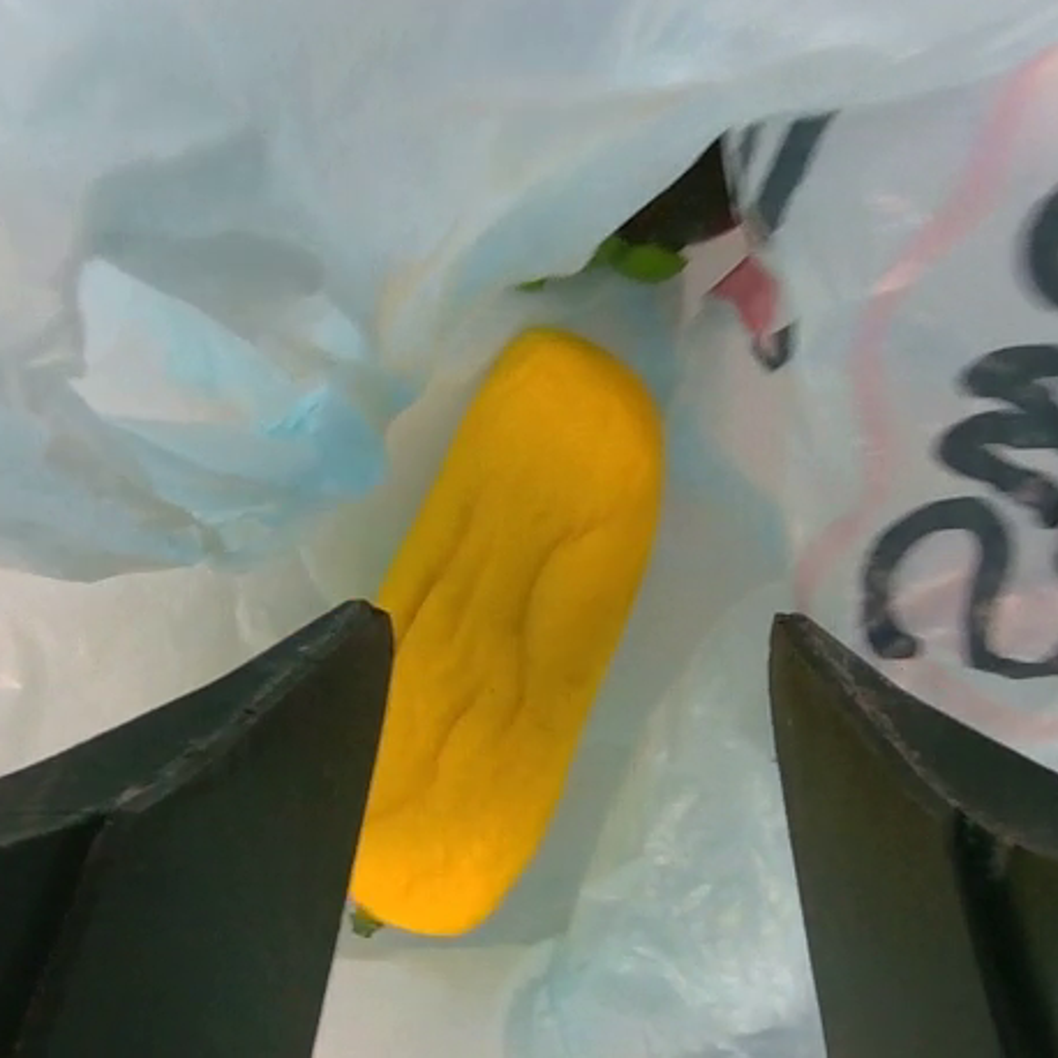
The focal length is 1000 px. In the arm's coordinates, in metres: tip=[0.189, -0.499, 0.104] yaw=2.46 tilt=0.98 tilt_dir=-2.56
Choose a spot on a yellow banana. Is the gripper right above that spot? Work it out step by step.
Yellow banana: pixel (525, 585)
Going straight down, the gripper lands at: (498, 614)
Error right in the image ≈ 0.005 m
Error up in the image ≈ 0.005 m
Image right, in the arm's axes = (cos(yaw), sin(yaw)) = (cos(2.46), sin(2.46)) = (-0.777, 0.630)
Image up, in the arm's axes = (-sin(yaw), cos(yaw)) = (-0.630, -0.777)
Move = error right · image right + error up · image up = 0.005 · (-0.777, 0.630) + 0.005 · (-0.630, -0.777) = (-0.007, -0.001) m
New position = tip + move = (0.189, -0.499) + (-0.007, -0.001) = (0.182, -0.500) m
Length of the move = √((-0.007)² + (-0.001)²) = 0.007 m
Lined up (within 0.02 m)? 0.007 < 0.02, so yes
